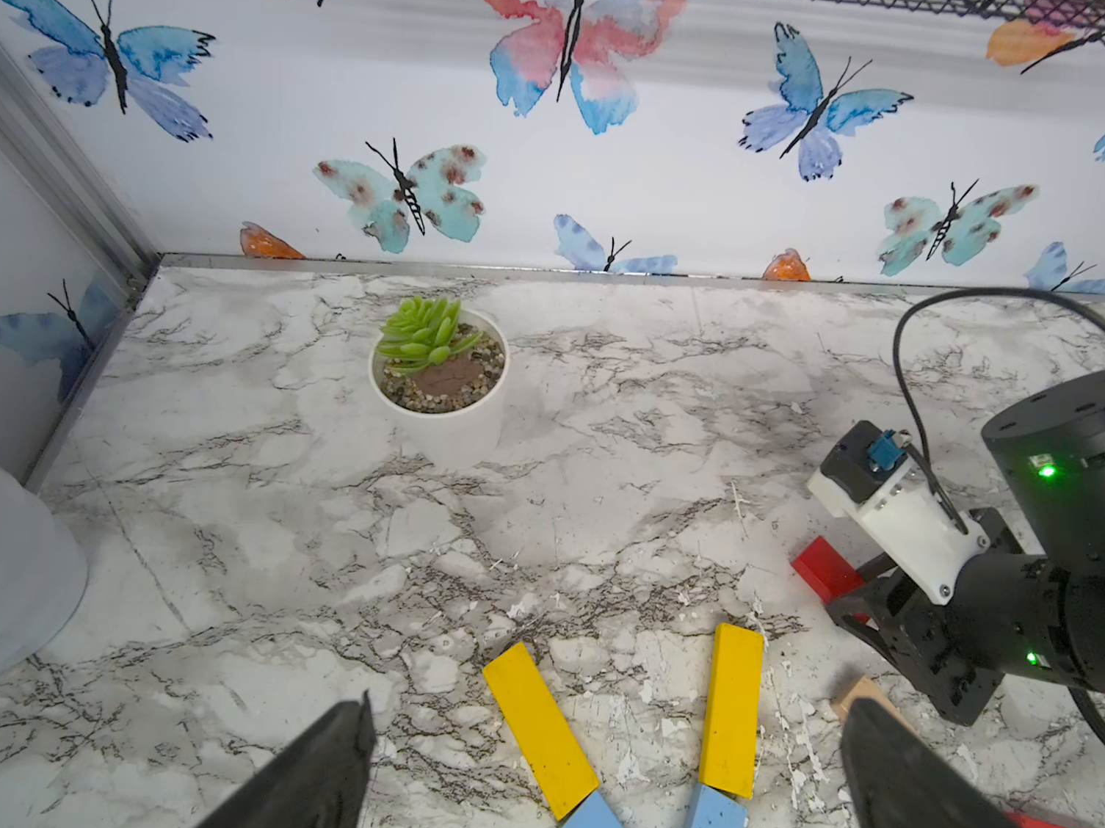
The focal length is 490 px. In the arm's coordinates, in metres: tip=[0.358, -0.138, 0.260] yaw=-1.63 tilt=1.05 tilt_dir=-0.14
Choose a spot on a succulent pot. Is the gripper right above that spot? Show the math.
Succulent pot: pixel (441, 371)
Spot straight below the gripper: (544, 761)
Error right in the picture ≈ -0.083 m
Error up in the picture ≈ 0.205 m
Picture right, in the arm's axes = (cos(yaw), sin(yaw)) = (cos(-1.63), sin(-1.63)) = (-0.059, -0.998)
Picture up, in the arm's axes = (-sin(yaw), cos(yaw)) = (0.998, -0.059)
Move = error right · picture right + error up · picture up = -0.083 · (-0.059, -0.998) + 0.205 · (0.998, -0.059) = (0.209, 0.071) m
New position = tip + move = (0.358, -0.138) + (0.209, 0.071) = (0.567, -0.067) m
Length of the move = √(0.209² + 0.071²) = 0.221 m
Lined up (within 0.02 m)? 0.221 ≥ 0.02, so no
